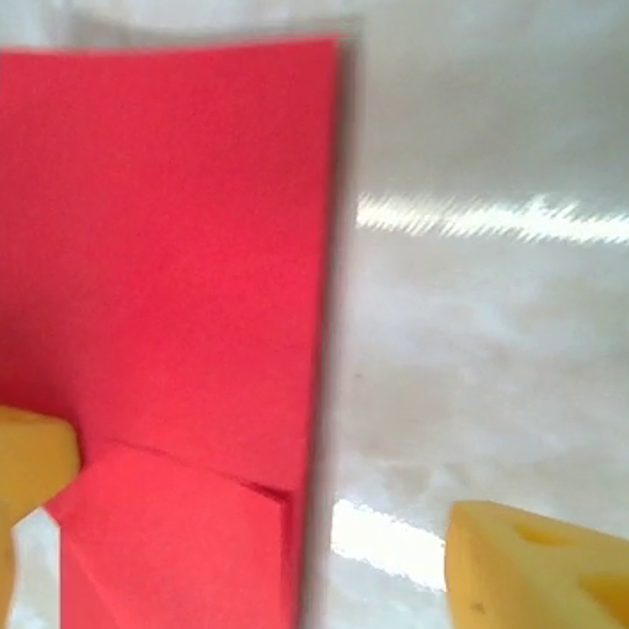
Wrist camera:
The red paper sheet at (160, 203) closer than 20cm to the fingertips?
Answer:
Yes
